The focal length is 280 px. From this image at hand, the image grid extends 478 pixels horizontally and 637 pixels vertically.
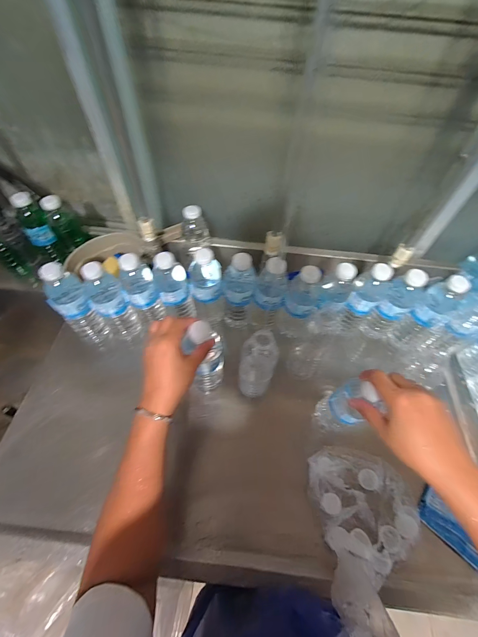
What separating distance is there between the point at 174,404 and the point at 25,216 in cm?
53.0

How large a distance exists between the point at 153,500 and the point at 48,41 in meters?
0.77

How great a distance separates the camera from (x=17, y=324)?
1.02 meters

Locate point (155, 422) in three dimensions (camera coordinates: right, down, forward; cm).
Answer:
(-10.7, 13.3, 35.7)

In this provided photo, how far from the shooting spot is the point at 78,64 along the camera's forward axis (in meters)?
0.49

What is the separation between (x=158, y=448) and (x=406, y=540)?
1.379 ft

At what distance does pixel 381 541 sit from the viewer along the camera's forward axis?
43.7 cm

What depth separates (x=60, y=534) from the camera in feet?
1.50

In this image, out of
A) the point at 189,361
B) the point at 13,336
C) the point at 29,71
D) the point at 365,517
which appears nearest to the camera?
the point at 189,361

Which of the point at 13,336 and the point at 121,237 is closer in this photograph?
the point at 121,237

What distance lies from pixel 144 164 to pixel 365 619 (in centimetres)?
79.4

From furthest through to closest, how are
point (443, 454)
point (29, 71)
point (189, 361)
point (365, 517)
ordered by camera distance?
1. point (29, 71)
2. point (365, 517)
3. point (189, 361)
4. point (443, 454)

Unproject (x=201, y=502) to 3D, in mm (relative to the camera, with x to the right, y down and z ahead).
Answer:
(-75, 367, 557)

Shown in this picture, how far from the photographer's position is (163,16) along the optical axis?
586 mm

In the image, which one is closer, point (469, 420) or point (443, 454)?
point (443, 454)

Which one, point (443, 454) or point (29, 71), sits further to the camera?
point (29, 71)

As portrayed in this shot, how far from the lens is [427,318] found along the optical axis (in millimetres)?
534

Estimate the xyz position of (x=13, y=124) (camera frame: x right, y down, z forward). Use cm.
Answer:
(-50.1, -43.0, 62.0)

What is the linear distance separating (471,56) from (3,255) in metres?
1.13

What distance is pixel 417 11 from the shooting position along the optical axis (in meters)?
0.54

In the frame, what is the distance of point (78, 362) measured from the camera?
0.61m

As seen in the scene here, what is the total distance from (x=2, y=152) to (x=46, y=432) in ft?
2.19

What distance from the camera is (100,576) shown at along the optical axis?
0.30 meters
